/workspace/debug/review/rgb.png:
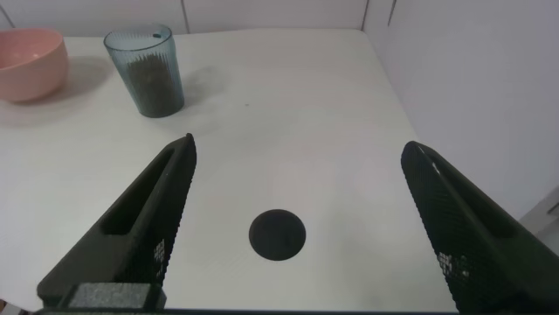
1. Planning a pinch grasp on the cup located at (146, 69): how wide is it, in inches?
2.9
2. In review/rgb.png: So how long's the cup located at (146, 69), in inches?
5.1
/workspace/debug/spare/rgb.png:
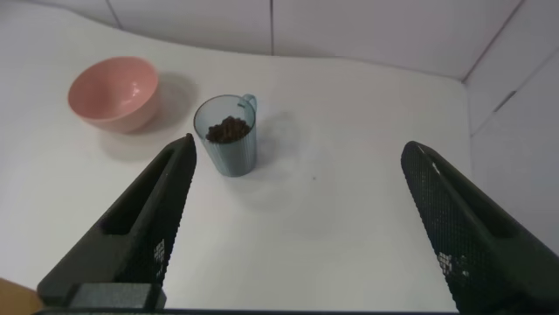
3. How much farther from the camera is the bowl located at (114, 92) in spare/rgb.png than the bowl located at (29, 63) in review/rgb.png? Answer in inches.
5.2
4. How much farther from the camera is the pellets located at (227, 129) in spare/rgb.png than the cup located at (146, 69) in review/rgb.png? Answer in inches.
2.3
